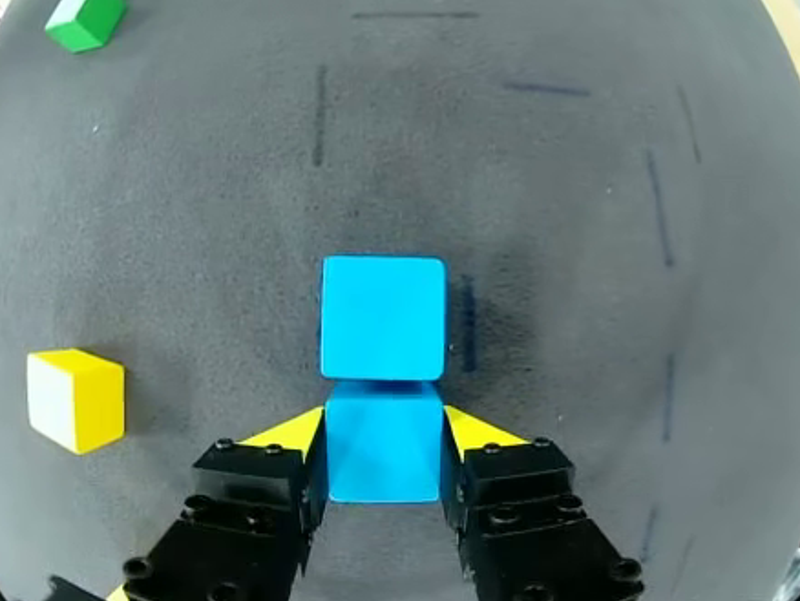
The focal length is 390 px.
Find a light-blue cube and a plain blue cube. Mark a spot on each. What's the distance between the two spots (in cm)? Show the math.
Light-blue cube: at (382, 426), depth: about 8.9 cm
Plain blue cube: at (382, 304), depth: about 9.1 cm
Difference across the image: about 3.0 cm
Depth difference = 9.1 - 8.9 = 0.2 cm
Straight-line distance = sqrt(difference across the image^2 + depth difference^2) = sqrt(3.0^2 + 0.2^2) = 3.0 cm
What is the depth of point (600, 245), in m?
0.122
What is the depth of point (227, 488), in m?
0.064
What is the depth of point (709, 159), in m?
0.125
